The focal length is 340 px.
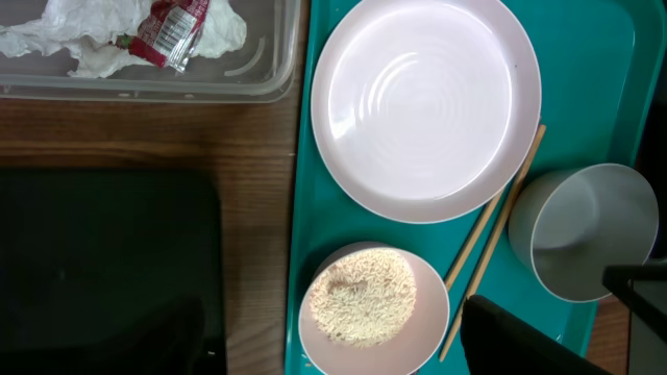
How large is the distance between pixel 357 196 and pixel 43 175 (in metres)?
0.236

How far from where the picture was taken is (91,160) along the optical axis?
0.254 meters

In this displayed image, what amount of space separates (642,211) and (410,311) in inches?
8.47

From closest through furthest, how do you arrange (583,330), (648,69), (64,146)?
(64,146)
(648,69)
(583,330)

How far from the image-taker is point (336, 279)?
28.6cm

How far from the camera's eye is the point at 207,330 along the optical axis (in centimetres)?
29.2

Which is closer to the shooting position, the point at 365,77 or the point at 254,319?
the point at 365,77

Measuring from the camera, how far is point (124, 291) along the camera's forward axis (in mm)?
272

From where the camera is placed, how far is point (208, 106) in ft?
0.847

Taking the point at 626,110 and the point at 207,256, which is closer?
the point at 207,256

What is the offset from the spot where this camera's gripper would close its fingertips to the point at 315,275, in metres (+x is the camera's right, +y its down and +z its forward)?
(-0.015, 0.037, 0.182)

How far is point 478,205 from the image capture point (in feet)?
0.929

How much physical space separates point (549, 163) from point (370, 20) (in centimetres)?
20.7

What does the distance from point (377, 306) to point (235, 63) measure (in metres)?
0.228

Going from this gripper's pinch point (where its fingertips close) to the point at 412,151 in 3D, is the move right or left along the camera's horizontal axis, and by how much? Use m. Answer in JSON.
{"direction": "right", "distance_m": 0.065}

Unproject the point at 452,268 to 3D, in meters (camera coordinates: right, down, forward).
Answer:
(0.109, 0.074, 0.312)

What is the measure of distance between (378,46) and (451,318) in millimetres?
256

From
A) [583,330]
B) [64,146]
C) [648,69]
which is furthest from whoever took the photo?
[583,330]

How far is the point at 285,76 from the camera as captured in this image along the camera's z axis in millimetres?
258

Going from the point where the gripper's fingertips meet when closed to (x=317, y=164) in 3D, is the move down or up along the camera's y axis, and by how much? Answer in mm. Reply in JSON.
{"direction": "up", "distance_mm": 54}

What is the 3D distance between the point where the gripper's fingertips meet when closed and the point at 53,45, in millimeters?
190

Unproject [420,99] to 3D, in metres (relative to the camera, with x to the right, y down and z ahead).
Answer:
(0.070, -0.073, 0.275)

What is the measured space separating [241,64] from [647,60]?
343 mm

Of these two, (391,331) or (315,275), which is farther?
(391,331)

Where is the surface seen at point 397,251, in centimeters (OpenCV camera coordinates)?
(5.2, 5.2, 27.9)

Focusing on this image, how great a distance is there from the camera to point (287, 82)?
260 mm

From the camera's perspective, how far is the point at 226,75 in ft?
0.823
